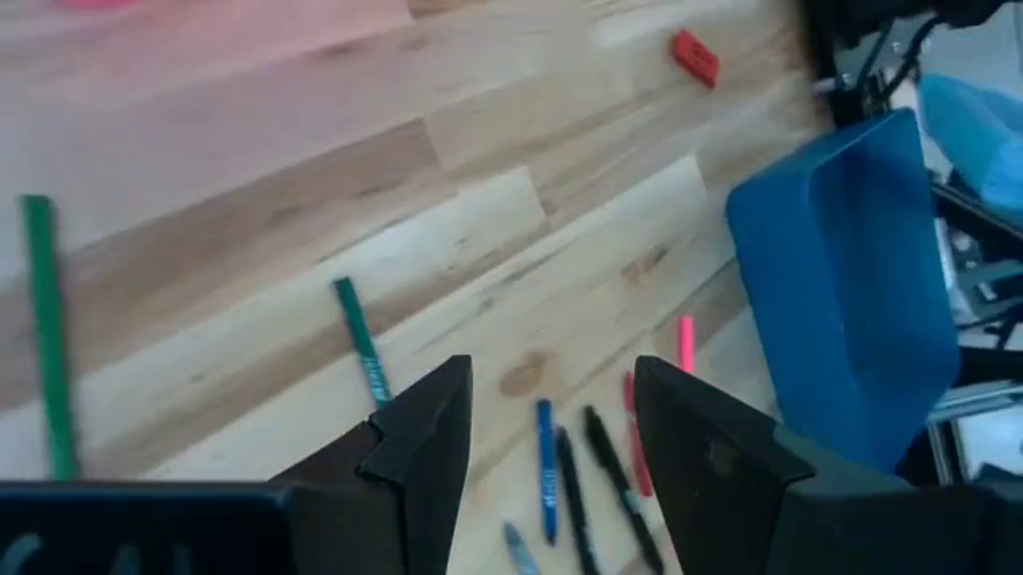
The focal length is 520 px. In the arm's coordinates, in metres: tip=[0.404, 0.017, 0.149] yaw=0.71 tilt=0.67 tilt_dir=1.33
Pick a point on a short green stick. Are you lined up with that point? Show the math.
Short green stick: pixel (360, 339)
Spot straight below the gripper: (353, 338)
Gap right in the image ≈ 0.004 m
Gap up in the image ≈ 0.000 m
Image right, in the arm's axes = (cos(yaw), sin(yaw)) = (cos(0.71), sin(0.71)) = (0.758, 0.652)
Image up, in the arm's axes = (-sin(yaw), cos(yaw)) = (-0.652, 0.758)
Move = gap right × image right + gap up × image up = 0.004 × (0.758, 0.652) + 0.000 × (-0.652, 0.758) = (0.003, 0.003) m
Goal = tip + move = (0.404, 0.017) + (0.003, 0.003) = (0.407, 0.020) m
Length of the move = √(0.003² + 0.003²) = 0.004 m
Lined up (within 0.02 m)? 0.004 < 0.02, so yes
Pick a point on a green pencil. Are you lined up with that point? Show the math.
Green pencil: pixel (45, 334)
Spot straight below the gripper: (353, 338)
Gap right in the image ≈ -0.111 m
Gap up in the image ≈ 0.006 m
Image right, in the arm's axes = (cos(yaw), sin(yaw)) = (cos(0.71), sin(0.71)) = (0.758, 0.652)
Image up, in the arm's axes = (-sin(yaw), cos(yaw)) = (-0.652, 0.758)
Move = gap right × image right + gap up × image up = -0.111 × (0.758, 0.652) + 0.006 × (-0.652, 0.758) = (-0.088, -0.068) m
Goal = tip + move = (0.404, 0.017) + (-0.088, -0.068) = (0.316, -0.051) m
Length of the move = √((-0.088)² + (-0.068)²) = 0.111 m
Lined up (within 0.02 m)? 0.111 ≥ 0.02, so no
